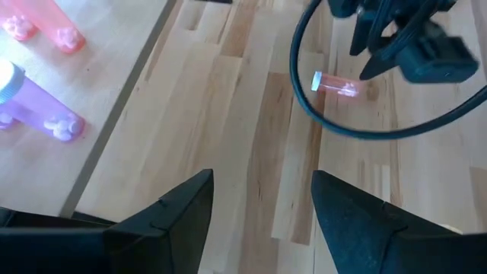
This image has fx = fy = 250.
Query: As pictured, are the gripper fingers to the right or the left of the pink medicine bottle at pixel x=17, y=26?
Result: right
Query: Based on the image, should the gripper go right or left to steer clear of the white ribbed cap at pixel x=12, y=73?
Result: right
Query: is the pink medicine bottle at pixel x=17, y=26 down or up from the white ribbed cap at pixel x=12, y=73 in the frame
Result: up
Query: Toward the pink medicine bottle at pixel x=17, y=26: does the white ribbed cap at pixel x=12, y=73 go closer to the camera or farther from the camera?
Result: farther
